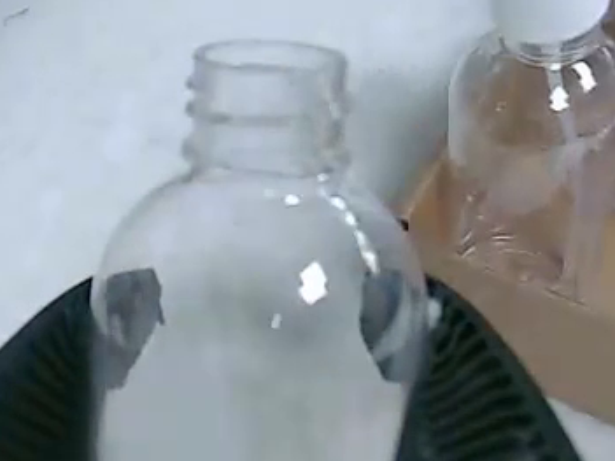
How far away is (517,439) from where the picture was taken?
0.092 meters

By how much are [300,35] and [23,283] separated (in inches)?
5.84

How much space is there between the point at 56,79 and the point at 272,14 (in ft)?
0.316

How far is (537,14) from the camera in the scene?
154 mm

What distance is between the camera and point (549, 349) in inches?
8.21

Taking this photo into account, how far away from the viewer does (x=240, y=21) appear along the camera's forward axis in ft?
1.100

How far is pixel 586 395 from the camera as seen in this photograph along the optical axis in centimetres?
21.5

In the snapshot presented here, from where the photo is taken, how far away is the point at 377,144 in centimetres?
28.5

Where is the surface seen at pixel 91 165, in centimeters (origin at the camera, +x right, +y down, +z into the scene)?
(-8.2, -2.4, 29.5)

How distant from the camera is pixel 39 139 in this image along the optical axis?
0.308 metres

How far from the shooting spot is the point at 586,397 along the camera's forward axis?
8.50 inches

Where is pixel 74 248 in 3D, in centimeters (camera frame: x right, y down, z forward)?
(-8.0, 0.6, 27.2)

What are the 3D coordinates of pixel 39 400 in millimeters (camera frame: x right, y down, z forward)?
(-33, 21, 97)

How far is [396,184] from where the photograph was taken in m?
0.273
